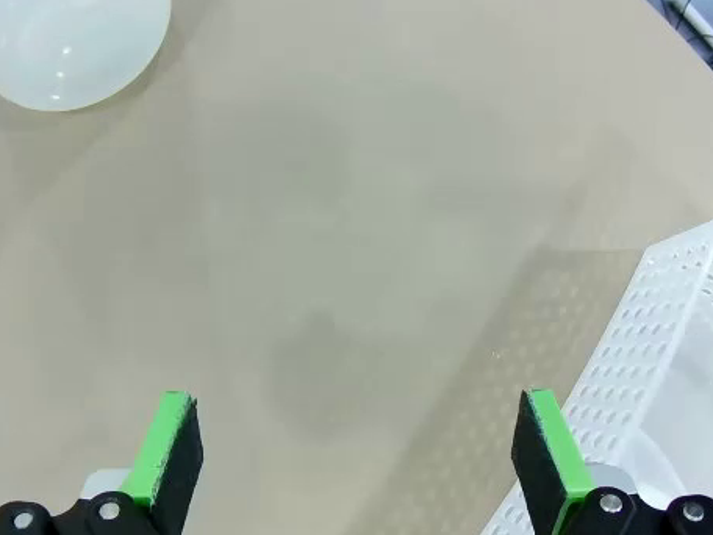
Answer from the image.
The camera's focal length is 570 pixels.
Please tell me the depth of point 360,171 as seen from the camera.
27.2 cm.

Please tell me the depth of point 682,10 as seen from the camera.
146.5 cm.

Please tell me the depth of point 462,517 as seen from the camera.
26.3 cm.

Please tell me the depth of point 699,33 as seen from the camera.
146.4 cm.

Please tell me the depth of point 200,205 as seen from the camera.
25.5 cm.

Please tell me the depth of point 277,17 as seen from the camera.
27.2 cm.

